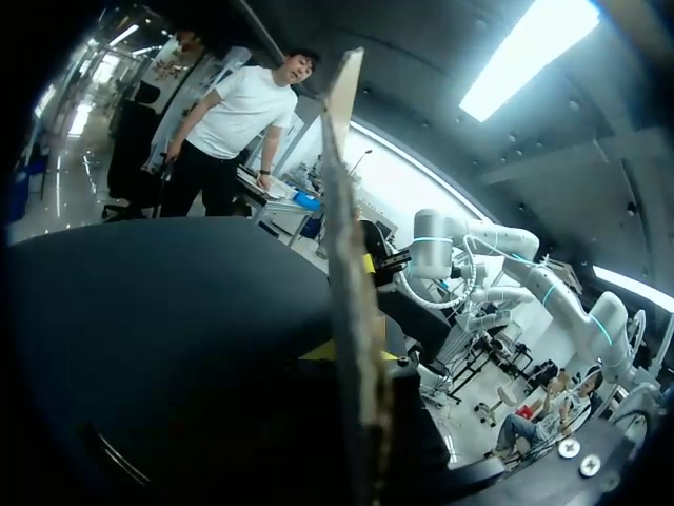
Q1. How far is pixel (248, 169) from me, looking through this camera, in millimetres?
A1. approximately 1776 mm

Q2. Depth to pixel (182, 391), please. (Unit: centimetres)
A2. approximately 15.4 cm

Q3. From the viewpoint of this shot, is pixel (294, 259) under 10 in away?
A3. no

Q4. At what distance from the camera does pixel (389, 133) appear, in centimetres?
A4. approximately 385.4 cm

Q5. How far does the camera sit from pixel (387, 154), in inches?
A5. approximately 174.9 in

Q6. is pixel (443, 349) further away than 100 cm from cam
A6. yes

